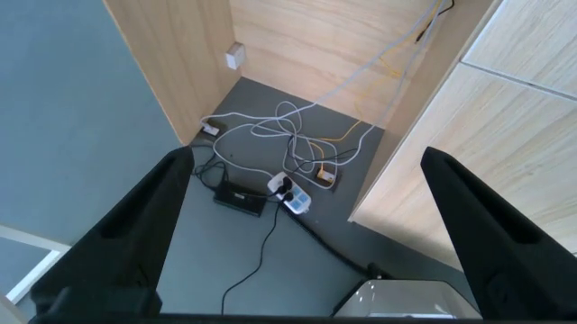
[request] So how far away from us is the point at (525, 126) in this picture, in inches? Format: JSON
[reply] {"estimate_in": 18.8}
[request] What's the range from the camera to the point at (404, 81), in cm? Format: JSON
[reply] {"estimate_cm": 100.3}
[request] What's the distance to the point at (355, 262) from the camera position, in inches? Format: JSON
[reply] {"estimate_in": 39.9}
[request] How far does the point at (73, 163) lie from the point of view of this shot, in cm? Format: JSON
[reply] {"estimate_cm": 112.8}
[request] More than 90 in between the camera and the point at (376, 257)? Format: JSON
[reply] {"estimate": false}
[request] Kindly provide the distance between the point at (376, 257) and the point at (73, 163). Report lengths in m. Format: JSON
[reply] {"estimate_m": 1.159}
